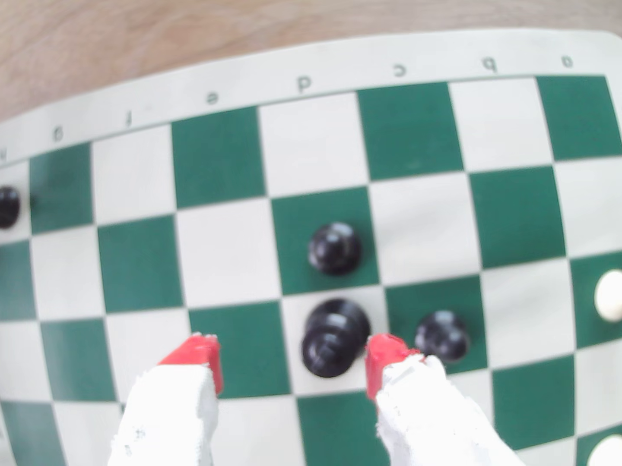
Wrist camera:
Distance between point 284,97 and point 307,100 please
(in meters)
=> About 0.010 m
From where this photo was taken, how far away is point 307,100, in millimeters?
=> About 206 mm
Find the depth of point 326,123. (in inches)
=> About 8.1 in
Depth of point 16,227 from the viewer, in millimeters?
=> About 217 mm
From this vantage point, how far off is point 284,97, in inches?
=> About 8.2 in
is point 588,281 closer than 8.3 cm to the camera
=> No
